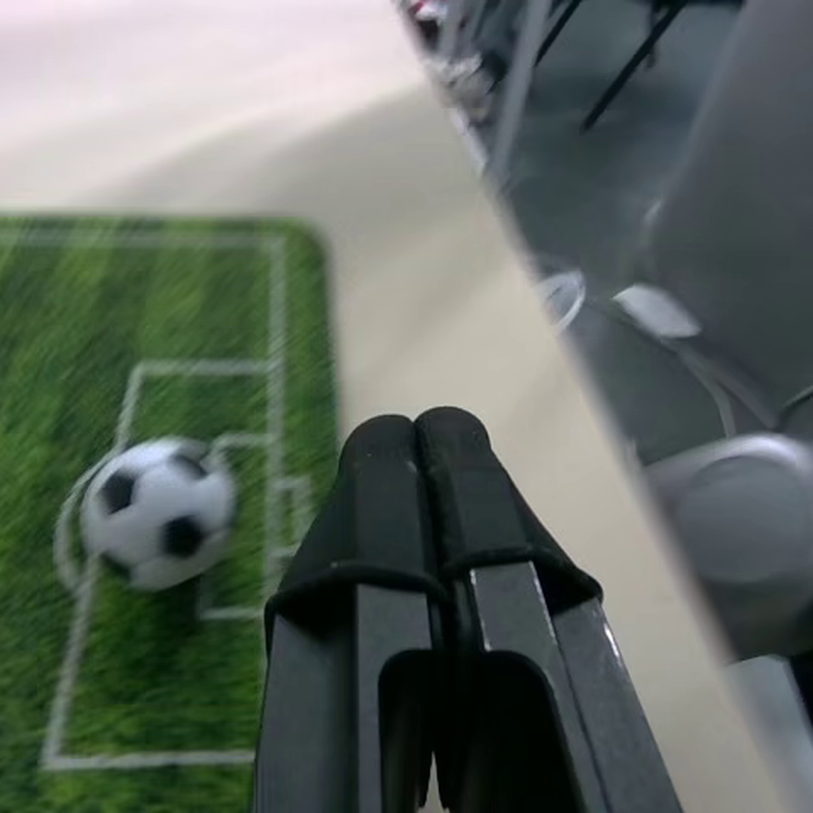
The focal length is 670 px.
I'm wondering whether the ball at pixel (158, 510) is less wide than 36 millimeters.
yes
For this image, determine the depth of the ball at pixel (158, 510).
102 millimeters
